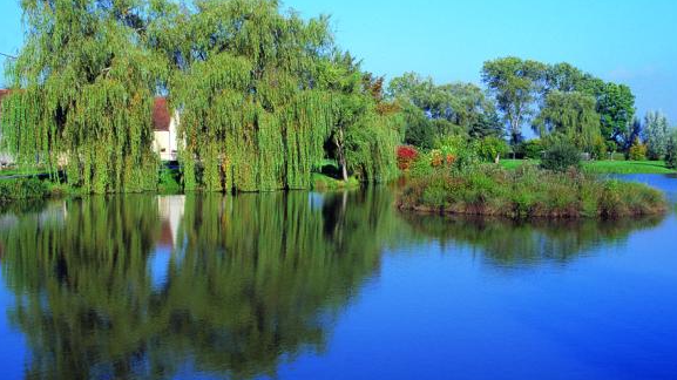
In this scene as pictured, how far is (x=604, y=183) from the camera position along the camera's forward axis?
2608 centimetres

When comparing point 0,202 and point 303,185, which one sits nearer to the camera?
point 0,202

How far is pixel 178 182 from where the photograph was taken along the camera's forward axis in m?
34.1

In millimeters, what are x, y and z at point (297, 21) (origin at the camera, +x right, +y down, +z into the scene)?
(-1862, -7633, 33278)

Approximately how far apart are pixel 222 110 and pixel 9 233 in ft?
41.8

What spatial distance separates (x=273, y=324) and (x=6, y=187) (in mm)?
21333

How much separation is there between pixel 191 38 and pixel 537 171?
52.1 feet

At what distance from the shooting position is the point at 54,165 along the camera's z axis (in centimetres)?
3012

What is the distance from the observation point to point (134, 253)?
16.7 m

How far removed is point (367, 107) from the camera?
132 feet

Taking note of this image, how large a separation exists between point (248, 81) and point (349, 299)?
67.7 ft

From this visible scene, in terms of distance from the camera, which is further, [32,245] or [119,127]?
[119,127]

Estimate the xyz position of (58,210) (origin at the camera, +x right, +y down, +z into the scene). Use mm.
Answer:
(-9612, 704, 25136)

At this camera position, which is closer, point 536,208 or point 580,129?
point 536,208

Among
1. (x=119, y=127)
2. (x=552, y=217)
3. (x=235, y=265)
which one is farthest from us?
(x=119, y=127)

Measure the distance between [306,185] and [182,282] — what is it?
21692 millimetres

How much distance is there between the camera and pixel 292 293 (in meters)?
12.9

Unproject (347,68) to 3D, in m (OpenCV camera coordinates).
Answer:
(0.57, -7.35, 44.45)

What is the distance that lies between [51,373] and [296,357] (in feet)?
9.75

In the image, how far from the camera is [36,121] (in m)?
29.1

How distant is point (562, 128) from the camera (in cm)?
7198

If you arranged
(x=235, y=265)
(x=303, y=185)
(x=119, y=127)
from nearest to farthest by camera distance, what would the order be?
1. (x=235, y=265)
2. (x=119, y=127)
3. (x=303, y=185)

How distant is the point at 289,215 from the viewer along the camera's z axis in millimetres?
24760
